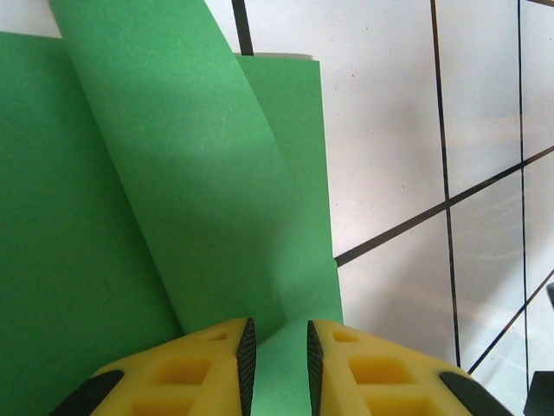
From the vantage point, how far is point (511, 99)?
0.20 m

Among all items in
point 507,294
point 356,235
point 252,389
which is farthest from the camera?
point 507,294

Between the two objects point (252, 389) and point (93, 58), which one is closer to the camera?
point (93, 58)

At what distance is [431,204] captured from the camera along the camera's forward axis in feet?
0.50

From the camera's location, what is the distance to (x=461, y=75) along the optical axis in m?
0.16

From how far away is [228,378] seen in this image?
63mm

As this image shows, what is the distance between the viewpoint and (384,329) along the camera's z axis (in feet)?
0.45

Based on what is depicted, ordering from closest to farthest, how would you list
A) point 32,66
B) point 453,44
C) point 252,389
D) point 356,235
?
point 32,66 < point 252,389 < point 356,235 < point 453,44

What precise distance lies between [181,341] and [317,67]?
8.4 centimetres

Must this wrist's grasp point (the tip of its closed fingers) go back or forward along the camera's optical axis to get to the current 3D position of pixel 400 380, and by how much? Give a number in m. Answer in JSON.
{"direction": "back", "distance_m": 0.026}

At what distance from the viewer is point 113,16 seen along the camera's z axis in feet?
0.21

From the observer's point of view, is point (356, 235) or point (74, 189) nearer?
point (74, 189)

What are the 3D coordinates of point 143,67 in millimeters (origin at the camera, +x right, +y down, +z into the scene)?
(-26, -28, 67)

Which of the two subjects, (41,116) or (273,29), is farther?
(273,29)

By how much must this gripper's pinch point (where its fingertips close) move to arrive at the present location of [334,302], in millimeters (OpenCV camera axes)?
(18, -3, 20)

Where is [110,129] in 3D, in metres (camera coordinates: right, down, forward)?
(-0.032, -0.016, 0.066)

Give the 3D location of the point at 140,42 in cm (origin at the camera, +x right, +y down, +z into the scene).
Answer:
(-2.6, -3.3, 6.6)

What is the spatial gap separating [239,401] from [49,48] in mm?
80

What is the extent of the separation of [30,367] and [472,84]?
0.20 metres

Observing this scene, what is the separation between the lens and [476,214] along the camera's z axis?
7.14 inches

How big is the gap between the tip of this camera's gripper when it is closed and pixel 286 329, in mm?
7

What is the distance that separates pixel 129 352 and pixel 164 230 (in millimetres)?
28

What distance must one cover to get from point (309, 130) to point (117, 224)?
59 mm

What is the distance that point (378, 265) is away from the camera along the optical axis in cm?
13.1

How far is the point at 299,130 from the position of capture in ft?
0.33

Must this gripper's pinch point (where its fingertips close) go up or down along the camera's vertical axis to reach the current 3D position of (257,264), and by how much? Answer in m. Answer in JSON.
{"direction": "up", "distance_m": 0.020}
